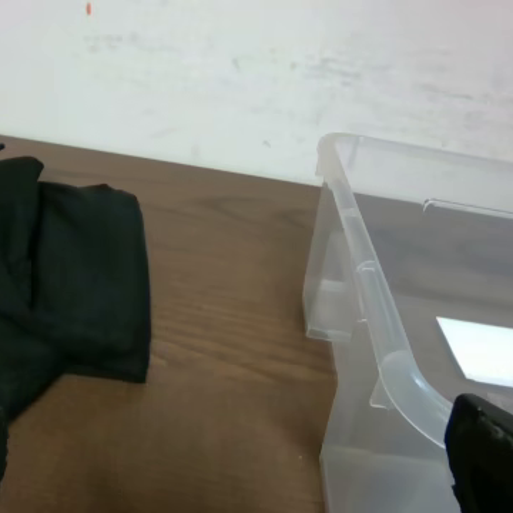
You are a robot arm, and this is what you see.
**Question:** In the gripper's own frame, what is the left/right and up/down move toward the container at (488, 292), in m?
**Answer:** It's 0.24 m right and 0.13 m down in the gripper's frame.

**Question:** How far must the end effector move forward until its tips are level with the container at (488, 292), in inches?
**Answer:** Roughly 11 in ahead of the tips.

